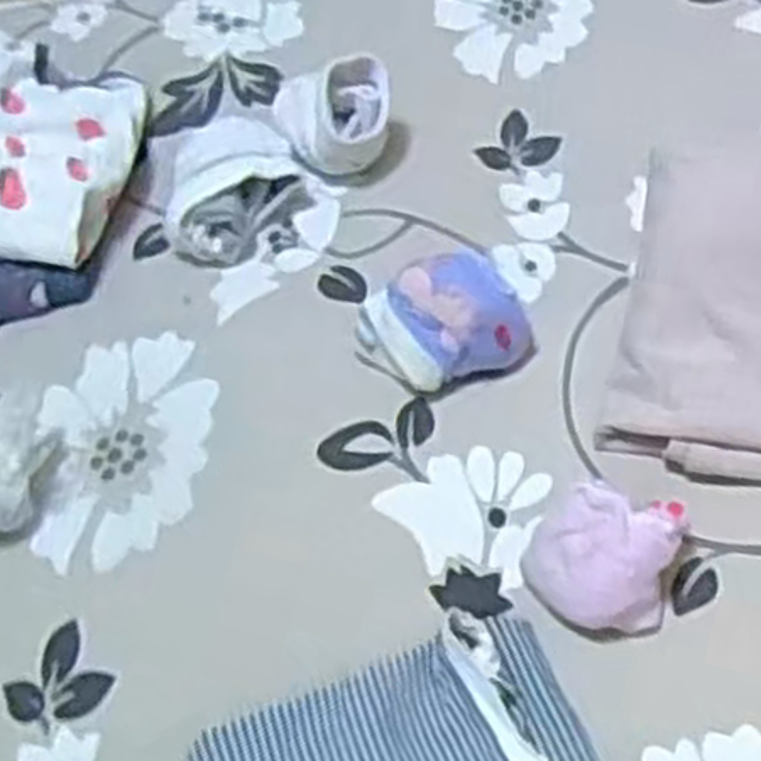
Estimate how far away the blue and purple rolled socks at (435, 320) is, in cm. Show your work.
Endpoints: (362, 343), (519, 297)
Physical size ≈ 9.1 cm
Size in the image = √((519 − 362)² + (343 − 297)²) = 164 px
Focal length ≈ 1270 px
Distance from the camera = focal length × physical size ÷ size in the image = 1270 × 9.1 ÷ 164 = 70.5 cm
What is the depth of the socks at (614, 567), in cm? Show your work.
Endpoints: (520, 560), (663, 595)
Physical size ≈ 7.3 cm
Size in the image = √((663 − 520)² + (595 − 560)²) = 147 px
Distance from the camera = focal length × physical size ÷ size in the image = 1270 × 7.3 ÷ 147 = 63.1 cm
